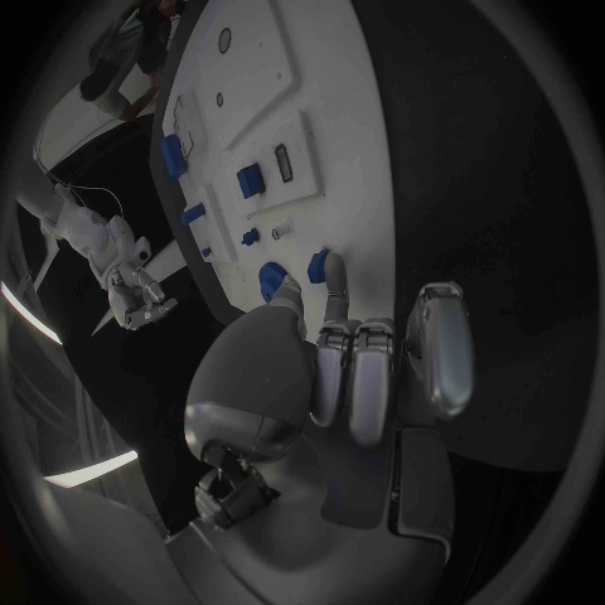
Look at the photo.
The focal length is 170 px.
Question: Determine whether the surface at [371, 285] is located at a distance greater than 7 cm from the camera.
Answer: Yes.

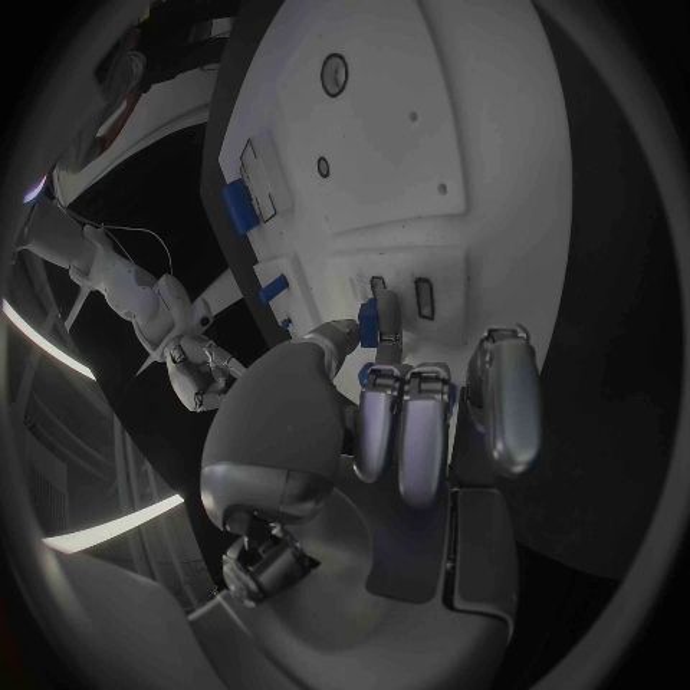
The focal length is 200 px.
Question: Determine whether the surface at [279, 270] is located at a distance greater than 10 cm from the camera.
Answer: Yes.

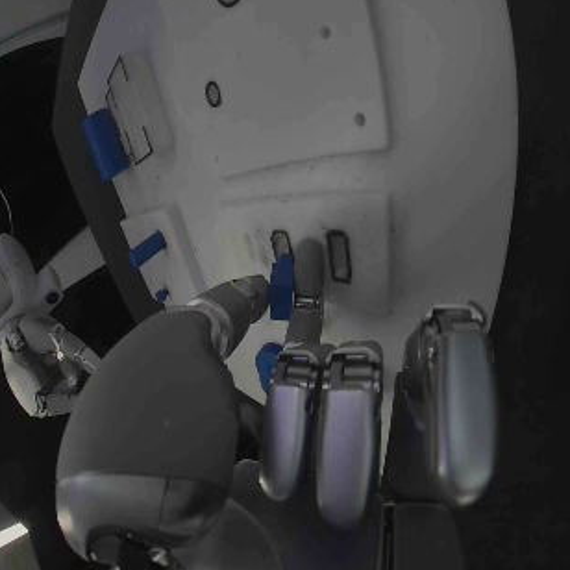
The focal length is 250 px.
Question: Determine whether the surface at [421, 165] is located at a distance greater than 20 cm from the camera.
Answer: No.

